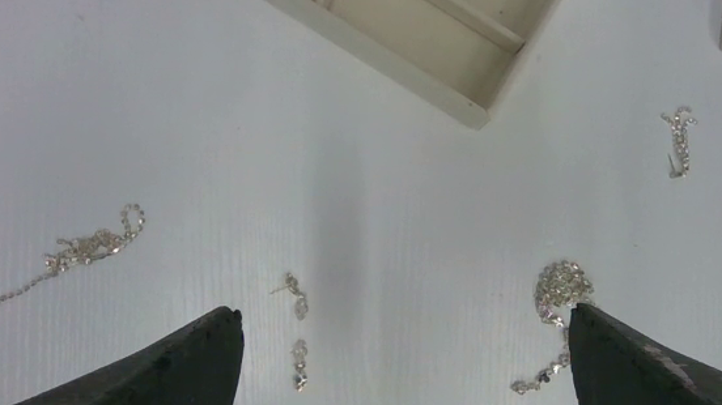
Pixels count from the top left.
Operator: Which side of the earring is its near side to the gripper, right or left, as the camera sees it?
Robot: left
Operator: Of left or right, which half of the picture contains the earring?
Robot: right
